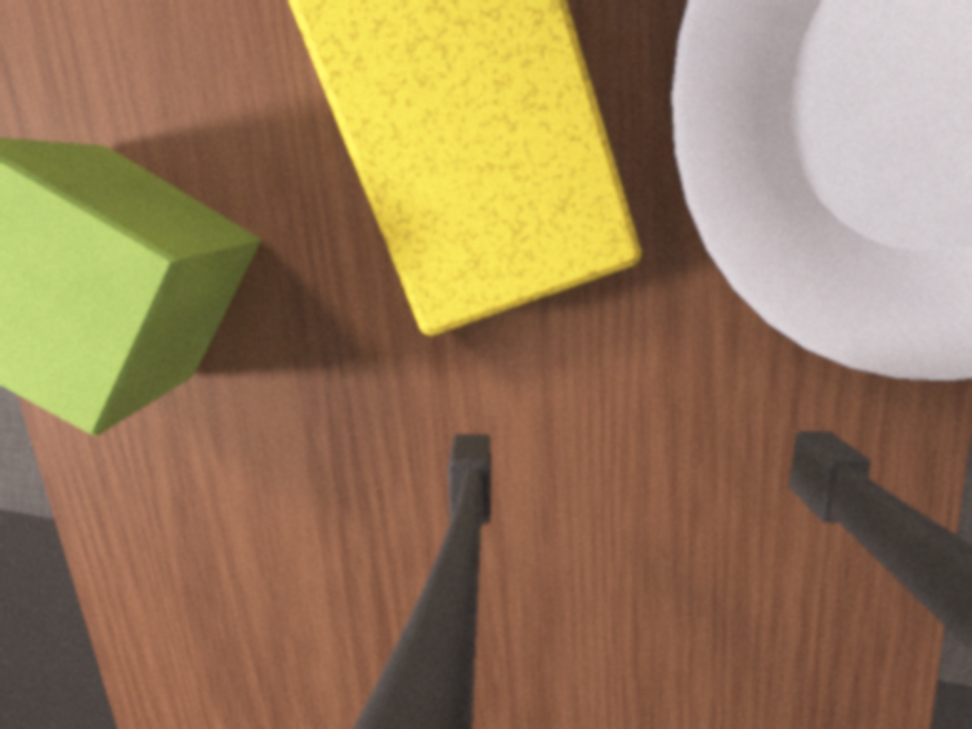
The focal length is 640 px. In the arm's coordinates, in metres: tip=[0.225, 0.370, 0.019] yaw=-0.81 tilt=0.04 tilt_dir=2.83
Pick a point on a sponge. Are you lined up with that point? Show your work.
Sponge: pixel (473, 147)
Spot straight below the gripper: (606, 383)
Gap right in the picture ≈ -0.039 m
Gap up in the picture ≈ 0.069 m
Picture right, in the arm's axes = (cos(yaw), sin(yaw)) = (cos(-0.81), sin(-0.81)) = (0.689, -0.724)
Picture up, in the arm's axes = (-sin(yaw), cos(yaw)) = (0.724, 0.689)
Move = gap right · picture right + gap up · picture up = -0.039 · (0.689, -0.724) + 0.069 · (0.724, 0.689) = (0.023, 0.076) m
Target = tip + move = (0.225, 0.370) + (0.023, 0.076) = (0.248, 0.446) m
Distance to move = √(0.023² + 0.076²) = 0.079 m
Lined up (within 0.02 m)? 0.079 ≥ 0.02, so no
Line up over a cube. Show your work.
Cube: pixel (105, 280)
Spot straight below the gripper: (606, 383)
Gap right in the picture ≈ -0.121 m
Gap up in the picture ≈ 0.041 m
Picture right, in the arm's axes = (cos(yaw), sin(yaw)) = (cos(-0.81), sin(-0.81)) = (0.689, -0.724)
Picture up, in the arm's axes = (-sin(yaw), cos(yaw)) = (0.724, 0.689)
Move = gap right · picture right + gap up · picture up = -0.121 · (0.689, -0.724) + 0.041 · (0.724, 0.689) = (-0.054, 0.116) m
Target = tip + move = (0.225, 0.370) + (-0.054, 0.116) = (0.171, 0.486) m
Distance to move = √((-0.054)² + 0.116²) = 0.128 m
Lined up before moving (within 0.02 m)? 0.128 ≥ 0.02, so no
